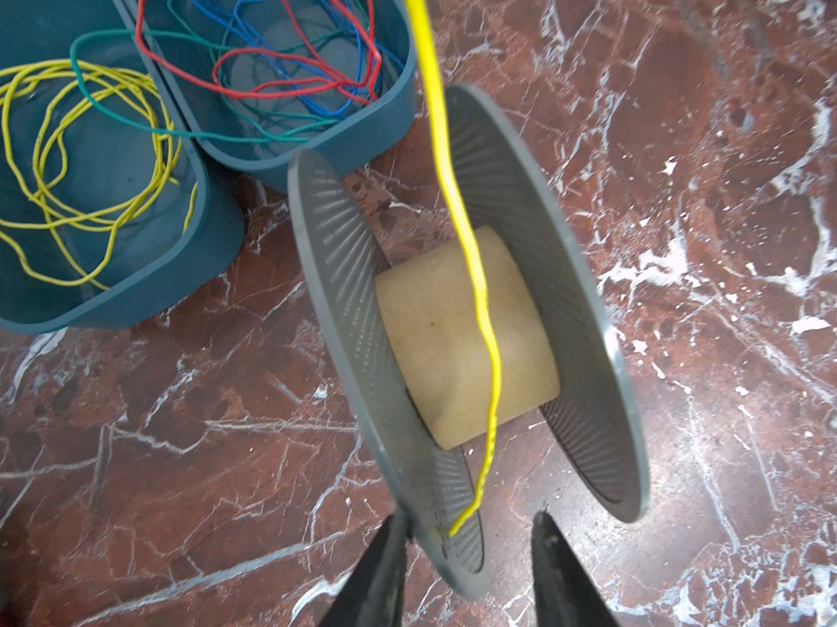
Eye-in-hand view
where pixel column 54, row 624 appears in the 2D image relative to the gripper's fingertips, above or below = below
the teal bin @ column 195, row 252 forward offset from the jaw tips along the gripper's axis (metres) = 0.19
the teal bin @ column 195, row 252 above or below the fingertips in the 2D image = above
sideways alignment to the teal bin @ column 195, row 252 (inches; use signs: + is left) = 7
